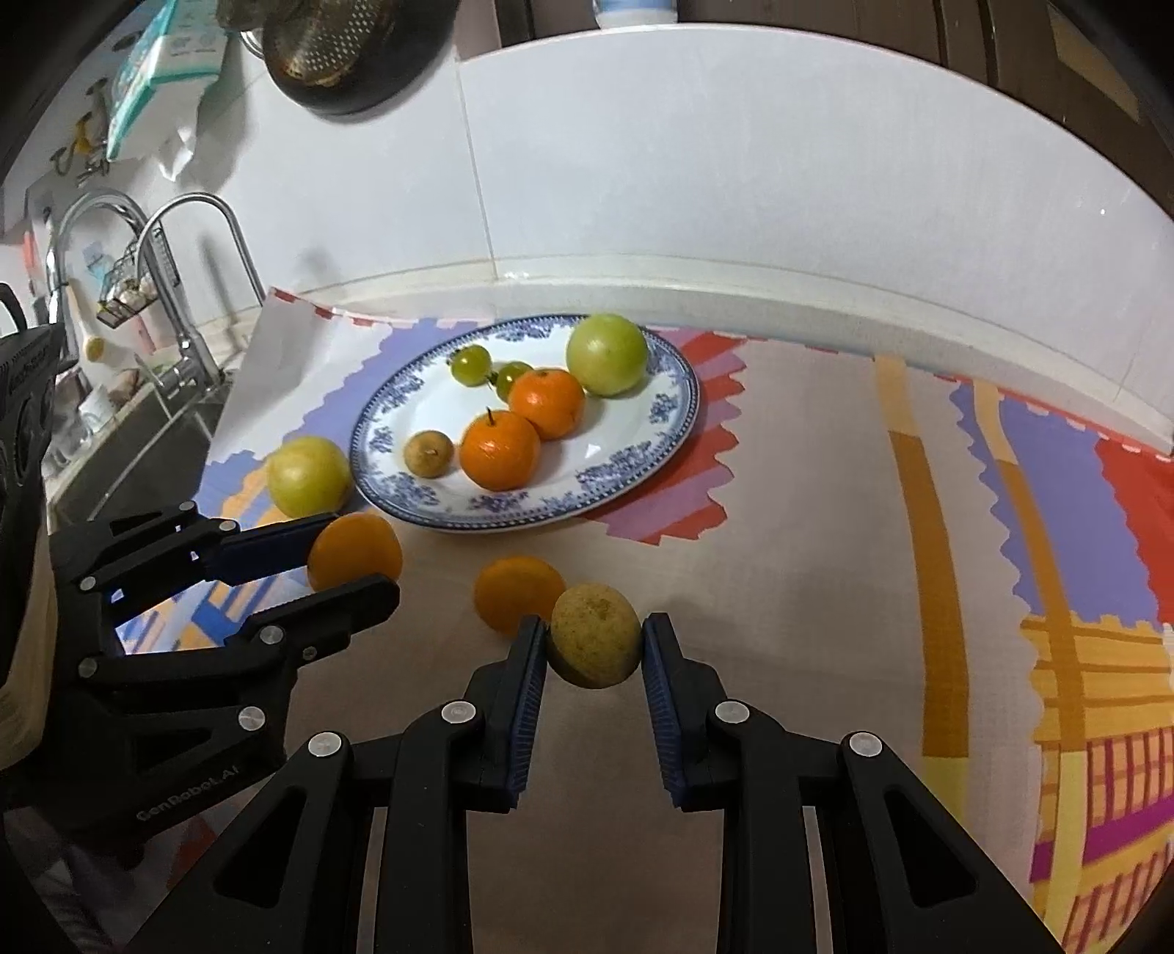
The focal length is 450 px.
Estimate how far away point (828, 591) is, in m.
0.170
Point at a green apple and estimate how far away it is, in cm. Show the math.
Pixel: (605, 349)
Edges: (566, 355), (647, 355)
Size in the image = 647 - 566 = 81 px
Actual size ≈ 4.7 cm
Distance from the camera = focal length × actual size / size in the image = 450 × 4.7 / 81 = 26.1 cm
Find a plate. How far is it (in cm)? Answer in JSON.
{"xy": [629, 435], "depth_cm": 23.8}
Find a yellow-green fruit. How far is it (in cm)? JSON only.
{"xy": [596, 643], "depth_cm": 10.6}
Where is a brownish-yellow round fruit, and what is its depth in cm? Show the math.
Pixel: (430, 448)
Edges: (422, 477), (433, 430)
Size in the image = √((433 - 422)² + (477 - 430)²) = 48 px
Actual size ≈ 2.6 cm
Distance from the camera = focal length × actual size / size in the image = 450 × 2.6 / 48 = 24.4 cm
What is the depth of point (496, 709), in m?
0.079
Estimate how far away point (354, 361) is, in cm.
37.5
